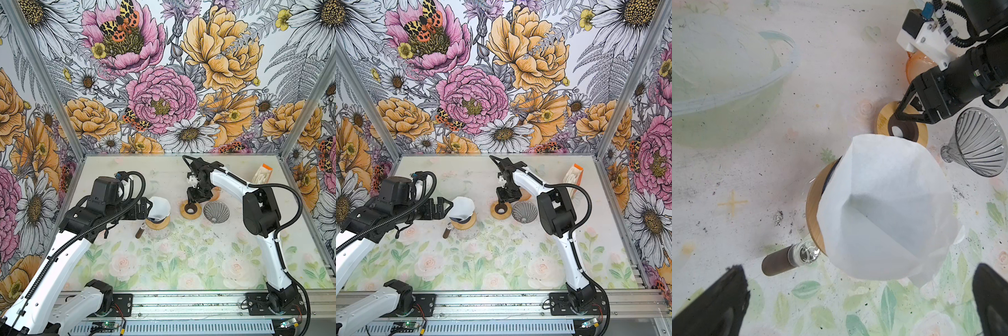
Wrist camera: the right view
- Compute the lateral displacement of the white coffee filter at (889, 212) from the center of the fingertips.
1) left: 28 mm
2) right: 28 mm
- 2)
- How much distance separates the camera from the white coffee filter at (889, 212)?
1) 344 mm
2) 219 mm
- 2)
